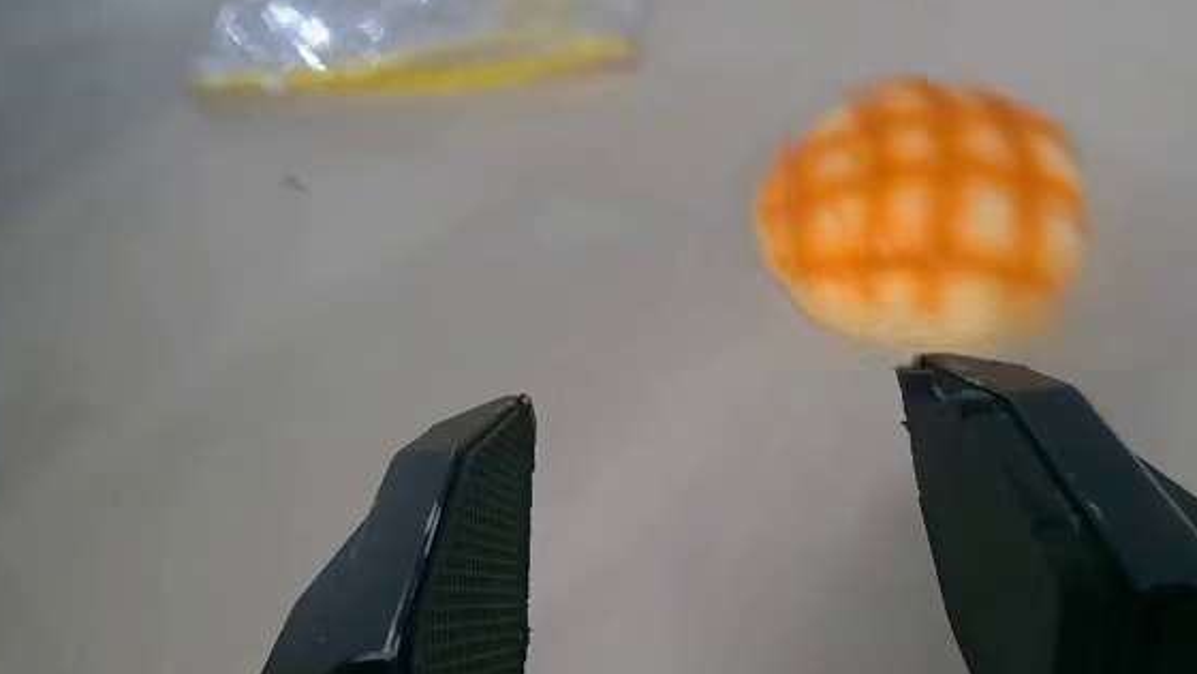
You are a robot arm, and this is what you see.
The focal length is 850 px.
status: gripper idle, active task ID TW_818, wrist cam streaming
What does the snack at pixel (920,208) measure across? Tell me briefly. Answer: The snack at pixel (920,208) is approximately 9.5 cm in width.
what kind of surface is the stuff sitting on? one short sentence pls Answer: It's a plain, light grey surface.
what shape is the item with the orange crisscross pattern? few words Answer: round, slightly oval
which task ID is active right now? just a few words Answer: Task ID TW_818
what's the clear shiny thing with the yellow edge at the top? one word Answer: bag
